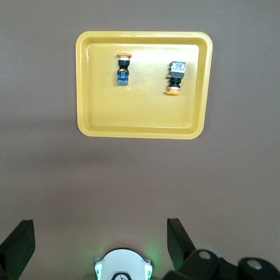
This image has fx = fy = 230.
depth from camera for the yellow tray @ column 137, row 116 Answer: It's roughly 618 mm from the lens.
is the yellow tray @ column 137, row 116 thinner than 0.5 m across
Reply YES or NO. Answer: YES
